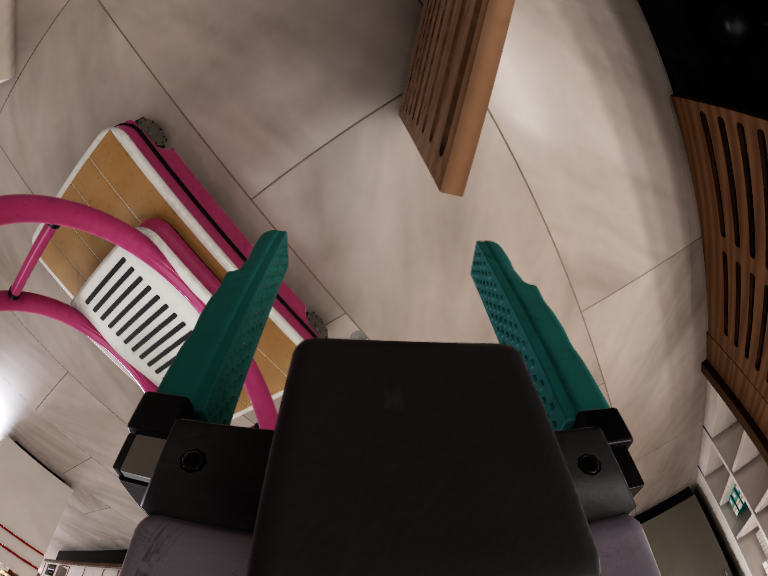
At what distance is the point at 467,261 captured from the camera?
102.5 cm

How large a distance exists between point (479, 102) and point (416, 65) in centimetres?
44.7

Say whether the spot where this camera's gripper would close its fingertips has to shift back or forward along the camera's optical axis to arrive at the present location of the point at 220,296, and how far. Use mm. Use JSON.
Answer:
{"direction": "back", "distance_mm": 54}

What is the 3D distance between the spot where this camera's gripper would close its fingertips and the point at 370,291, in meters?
0.901

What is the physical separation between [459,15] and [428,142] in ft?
0.440

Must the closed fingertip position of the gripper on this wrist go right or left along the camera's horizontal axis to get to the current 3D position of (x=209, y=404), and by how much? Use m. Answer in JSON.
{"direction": "left", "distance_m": 0.038}

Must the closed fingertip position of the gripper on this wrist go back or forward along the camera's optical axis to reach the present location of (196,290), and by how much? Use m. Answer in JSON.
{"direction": "forward", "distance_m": 0.577}

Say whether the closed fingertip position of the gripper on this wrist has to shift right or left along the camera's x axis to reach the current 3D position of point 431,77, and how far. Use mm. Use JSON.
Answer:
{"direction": "right", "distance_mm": 57}

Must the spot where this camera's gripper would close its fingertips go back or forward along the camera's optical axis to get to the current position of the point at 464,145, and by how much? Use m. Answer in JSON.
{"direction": "forward", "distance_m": 0.098}

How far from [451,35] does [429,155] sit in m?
0.130

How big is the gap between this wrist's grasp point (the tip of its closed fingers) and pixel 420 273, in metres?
0.879

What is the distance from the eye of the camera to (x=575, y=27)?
70.3 centimetres

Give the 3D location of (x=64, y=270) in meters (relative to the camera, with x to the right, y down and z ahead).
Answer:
(-0.849, -0.047, 0.796)

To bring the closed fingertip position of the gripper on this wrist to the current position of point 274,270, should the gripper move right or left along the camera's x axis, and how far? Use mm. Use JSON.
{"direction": "left", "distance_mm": 40}

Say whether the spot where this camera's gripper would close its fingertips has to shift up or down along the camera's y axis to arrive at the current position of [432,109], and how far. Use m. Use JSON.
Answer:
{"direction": "up", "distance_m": 0.170}

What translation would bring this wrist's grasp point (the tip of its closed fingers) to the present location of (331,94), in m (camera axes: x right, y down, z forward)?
(-0.117, -0.420, 0.632)

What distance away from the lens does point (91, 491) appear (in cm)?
183.1

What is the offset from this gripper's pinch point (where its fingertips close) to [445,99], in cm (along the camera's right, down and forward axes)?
(5.5, -15.1, 14.7)

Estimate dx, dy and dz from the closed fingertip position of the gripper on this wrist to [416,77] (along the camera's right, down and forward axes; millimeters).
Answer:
(54, -328, 405)

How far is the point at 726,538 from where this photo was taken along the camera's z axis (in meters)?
1.477
